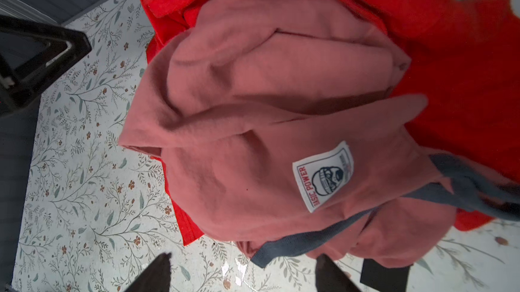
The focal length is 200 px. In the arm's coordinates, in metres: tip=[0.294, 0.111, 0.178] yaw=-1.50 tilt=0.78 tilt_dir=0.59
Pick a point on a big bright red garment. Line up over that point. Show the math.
Big bright red garment: at (473, 50)
Spot straight below the gripper: (284, 233)
Error right in the picture ~ 0.157 m
Error up in the picture ~ 0.141 m
Picture right, in the arm's axes = (cos(yaw), sin(yaw)) = (cos(-1.50), sin(-1.50)) = (0.071, -0.997)
Picture up, in the arm's axes = (-sin(yaw), cos(yaw)) = (0.997, 0.071)
Move = error right * picture right + error up * picture up = 0.157 * (0.071, -0.997) + 0.141 * (0.997, 0.071) = (0.152, -0.147) m
Goal = tip + move = (0.294, 0.111) + (0.152, -0.147) = (0.446, -0.036) m
Distance to move = sqrt(0.152**2 + (-0.147)**2) = 0.211 m
Already lined up (within 0.02 m)? 0.211 >= 0.02, so no
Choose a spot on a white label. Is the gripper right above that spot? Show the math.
White label: at (322, 172)
Spot straight below the gripper: (284, 233)
Error right in the picture ~ 0.034 m
Error up in the picture ~ 0.043 m
Picture right, in the arm's axes = (cos(yaw), sin(yaw)) = (cos(-1.50), sin(-1.50)) = (0.071, -0.997)
Picture up, in the arm's axes = (-sin(yaw), cos(yaw)) = (0.997, 0.071)
Move = error right * picture right + error up * picture up = 0.034 * (0.071, -0.997) + 0.043 * (0.997, 0.071) = (0.045, -0.031) m
Goal = tip + move = (0.294, 0.111) + (0.045, -0.031) = (0.339, 0.080) m
Distance to move = sqrt(0.045**2 + (-0.031)**2) = 0.055 m
Lined up (within 0.02 m)? 0.055 >= 0.02, so no
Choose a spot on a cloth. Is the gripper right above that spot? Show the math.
Cloth: at (246, 102)
Spot straight below the gripper: (284, 233)
Error right in the picture ~ -0.016 m
Error up in the picture ~ 0.094 m
Picture right, in the arm's axes = (cos(yaw), sin(yaw)) = (cos(-1.50), sin(-1.50)) = (0.071, -0.997)
Picture up, in the arm's axes = (-sin(yaw), cos(yaw)) = (0.997, 0.071)
Move = error right * picture right + error up * picture up = -0.016 * (0.071, -0.997) + 0.094 * (0.997, 0.071) = (0.093, 0.023) m
Goal = tip + move = (0.294, 0.111) + (0.093, 0.023) = (0.387, 0.134) m
Distance to move = sqrt(0.093**2 + 0.023**2) = 0.096 m
Lined up (within 0.02 m)? 0.096 >= 0.02, so no
